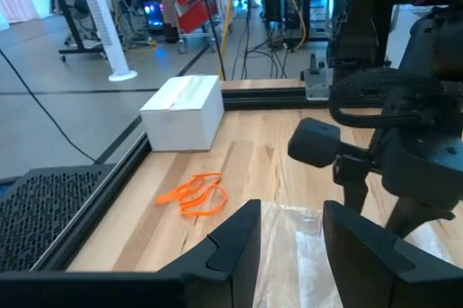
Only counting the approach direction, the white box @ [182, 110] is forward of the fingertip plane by fourteen inches.
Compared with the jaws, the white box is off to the left.
